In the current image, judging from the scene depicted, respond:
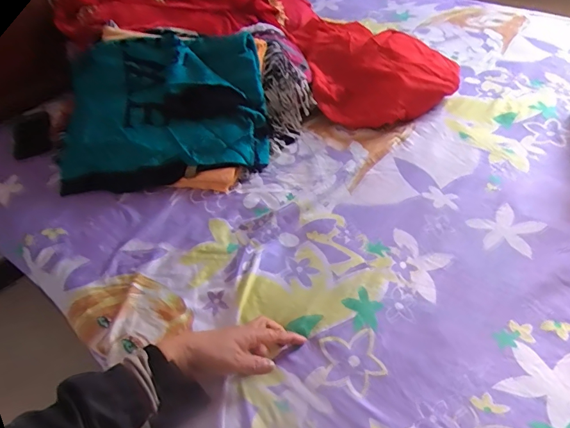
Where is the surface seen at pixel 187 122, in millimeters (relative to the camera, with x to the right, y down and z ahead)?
(-189, -179, 875)

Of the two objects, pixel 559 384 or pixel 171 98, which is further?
pixel 171 98

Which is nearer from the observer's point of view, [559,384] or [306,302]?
[559,384]

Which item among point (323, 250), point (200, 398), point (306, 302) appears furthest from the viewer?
point (323, 250)

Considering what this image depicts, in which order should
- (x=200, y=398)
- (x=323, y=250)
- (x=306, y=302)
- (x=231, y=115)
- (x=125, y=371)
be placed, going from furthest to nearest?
1. (x=231, y=115)
2. (x=323, y=250)
3. (x=306, y=302)
4. (x=200, y=398)
5. (x=125, y=371)

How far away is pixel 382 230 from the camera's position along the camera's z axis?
0.722 m

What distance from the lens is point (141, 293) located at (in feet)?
2.190

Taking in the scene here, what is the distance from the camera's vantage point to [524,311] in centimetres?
59.4

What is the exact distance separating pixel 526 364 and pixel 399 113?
0.514m

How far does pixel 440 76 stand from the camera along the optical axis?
0.924m

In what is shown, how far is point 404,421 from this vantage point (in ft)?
1.687

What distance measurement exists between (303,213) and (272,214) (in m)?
0.053

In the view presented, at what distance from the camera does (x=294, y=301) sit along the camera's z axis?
0.640 metres

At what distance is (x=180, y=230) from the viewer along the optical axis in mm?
734

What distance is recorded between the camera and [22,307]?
127.6 centimetres

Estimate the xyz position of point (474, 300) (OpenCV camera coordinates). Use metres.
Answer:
(0.259, 0.118, 0.617)

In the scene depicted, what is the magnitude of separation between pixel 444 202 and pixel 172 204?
47.0cm

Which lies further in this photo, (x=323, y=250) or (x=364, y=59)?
(x=364, y=59)

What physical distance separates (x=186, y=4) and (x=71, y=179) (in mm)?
536

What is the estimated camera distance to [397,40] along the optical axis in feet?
3.202

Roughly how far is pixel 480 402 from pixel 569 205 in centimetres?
37.8

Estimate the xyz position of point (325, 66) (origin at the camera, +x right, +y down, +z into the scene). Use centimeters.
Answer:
(9.4, -34.1, 103.9)

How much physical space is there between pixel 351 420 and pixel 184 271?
0.328m
